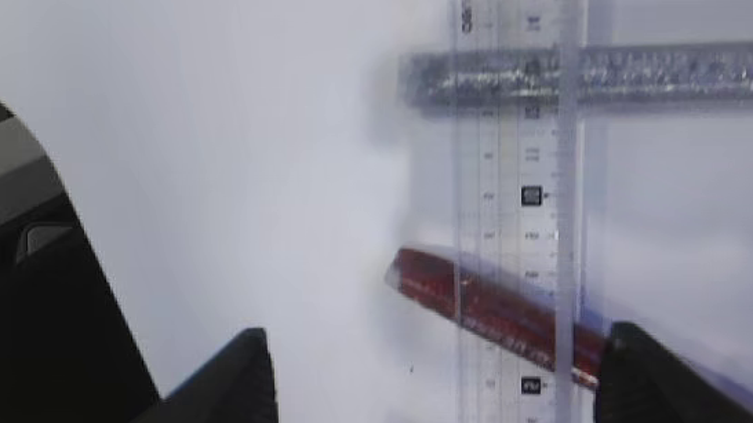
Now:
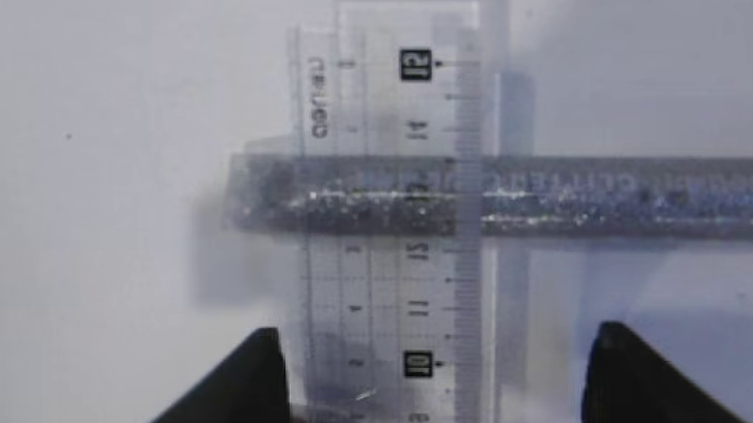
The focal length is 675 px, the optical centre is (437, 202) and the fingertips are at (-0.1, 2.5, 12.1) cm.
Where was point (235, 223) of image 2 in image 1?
[405, 102]
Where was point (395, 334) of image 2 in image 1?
[516, 173]
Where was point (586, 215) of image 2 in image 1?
[651, 85]
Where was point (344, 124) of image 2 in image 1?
[483, 22]
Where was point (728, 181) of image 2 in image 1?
[752, 53]
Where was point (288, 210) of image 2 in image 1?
[442, 88]
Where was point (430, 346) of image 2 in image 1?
[540, 181]
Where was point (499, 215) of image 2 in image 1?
[589, 86]
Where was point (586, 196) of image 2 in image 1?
[651, 69]
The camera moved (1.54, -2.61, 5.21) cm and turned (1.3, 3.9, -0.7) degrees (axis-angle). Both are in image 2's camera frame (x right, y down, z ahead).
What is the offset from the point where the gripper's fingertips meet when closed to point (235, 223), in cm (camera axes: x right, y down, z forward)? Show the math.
In image 1: (405, 102)
Lens distortion: small
Without the rotation = (405, 102) rotated by (-1.3, -3.9, 0.7) degrees = (360, 116)
Disparity in x = 360 - 235 = 125 px
Pixels from centre = 360 - 437 = -77 px
Depth = (focal length × move right - pixels from centre × move ahead) / disparity = (675 × 1.54 - (-77) × 5.21) / 125 = (1039.5 - (-401.17)) / 125 = 1440.67 / 125 = 11.5 cm
Right of the camera = (x - centre x) × depth / focal length = (235 - 437) × 11.5 / 675 = -3.4 cm
Down from the camera = (y - centre y) × depth / focal length = (223 - 202) × 11.5 / 675 = 0.4 cm
Offset = (right, down, depth) - fingertips = (-3.4, 0.4, 11.5) - (-0.1, 2.5, 12.1) = (-3.3, -2.1, -0.6) cm
Between the fingers? no
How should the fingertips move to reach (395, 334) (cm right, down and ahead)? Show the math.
In image 1: (516, 173)
Lens distortion: small
Without the rotation = (516, 173) rotated by (-1.3, -3.9, 0.7) degrees = (470, 189)
Disparity in y = 189 - 334 = -145 px
Pixels from centre = 189 - 202 = -13 px
Depth = (focal length × move down - pixels from centre × move ahead) / disparity = (675 × (-2.61) - (-13) × 5.21) / (-145) = (-1761.75 - (-67.73)) / (-145) = -1694.02 / (-145) = 11.7 cm
Right of the camera = (x - centre x) × depth / focal length = (395 - 437) × 11.7 / 675 = -0.7 cm
Down from the camera = (y - centre y) × depth / focal length = (334 - 202) × 11.7 / 675 = 2.3 cm
Offset = (right, down, depth) - fingertips = (-0.7, 2.3, 11.7) - (-0.1, 2.5, 12.1) = (-0.6, -0.2, -0.4) cm
Between the fingers? yes
